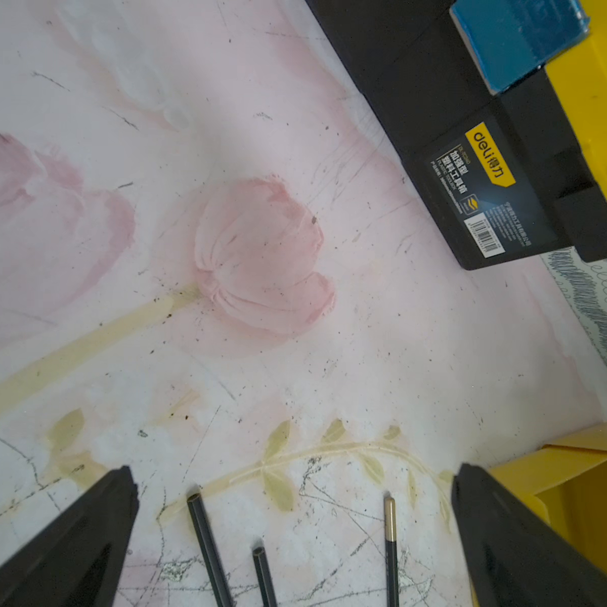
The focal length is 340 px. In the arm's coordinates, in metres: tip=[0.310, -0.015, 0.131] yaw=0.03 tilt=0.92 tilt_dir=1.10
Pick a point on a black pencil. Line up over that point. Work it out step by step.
Black pencil: at (196, 504)
Where the gripper would land: (184, 451)
Offset right in the image ≈ 0.007 m
Offset up in the image ≈ -0.025 m
Image right, in the arm's axes = (cos(yaw), sin(yaw)) = (cos(0.03), sin(0.03)) = (1.000, 0.030)
Image up, in the arm's axes = (-sin(yaw), cos(yaw)) = (-0.030, 1.000)
Move = offset right × image right + offset up × image up = 0.007 × (1.000, 0.030) + (-0.025) × (-0.030, 1.000) = (0.008, -0.025) m
New position = tip + move = (0.310, -0.015) + (0.008, -0.025) = (0.318, -0.040) m
Length of the move = √(0.008² + (-0.025)²) = 0.026 m
Already lined up (within 0.02 m)? 0.026 ≥ 0.02, so no
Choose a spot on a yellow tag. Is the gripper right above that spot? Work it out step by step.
Yellow tag: at (482, 142)
Where the gripper would land: (184, 451)
Offset right in the image ≈ 0.196 m
Offset up in the image ≈ 0.215 m
Image right, in the arm's axes = (cos(yaw), sin(yaw)) = (cos(0.03), sin(0.03)) = (1.000, 0.030)
Image up, in the arm's axes = (-sin(yaw), cos(yaw)) = (-0.030, 1.000)
Move = offset right × image right + offset up × image up = 0.196 × (1.000, 0.030) + 0.215 × (-0.030, 1.000) = (0.190, 0.221) m
New position = tip + move = (0.310, -0.015) + (0.190, 0.221) = (0.500, 0.206) m
Length of the move = √(0.190² + 0.221²) = 0.291 m
Lined up (within 0.02 m)? 0.291 ≥ 0.02, so no
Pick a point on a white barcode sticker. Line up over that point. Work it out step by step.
White barcode sticker: at (479, 226)
Where the gripper would land: (184, 451)
Offset right in the image ≈ 0.241 m
Offset up in the image ≈ 0.174 m
Image right, in the arm's axes = (cos(yaw), sin(yaw)) = (cos(0.03), sin(0.03)) = (1.000, 0.030)
Image up, in the arm's axes = (-sin(yaw), cos(yaw)) = (-0.030, 1.000)
Move = offset right × image right + offset up × image up = 0.241 × (1.000, 0.030) + 0.174 × (-0.030, 1.000) = (0.236, 0.181) m
New position = tip + move = (0.310, -0.015) + (0.236, 0.181) = (0.546, 0.166) m
Length of the move = √(0.236² + 0.181²) = 0.297 m
Already lined up (within 0.02 m)? 0.297 ≥ 0.02, so no
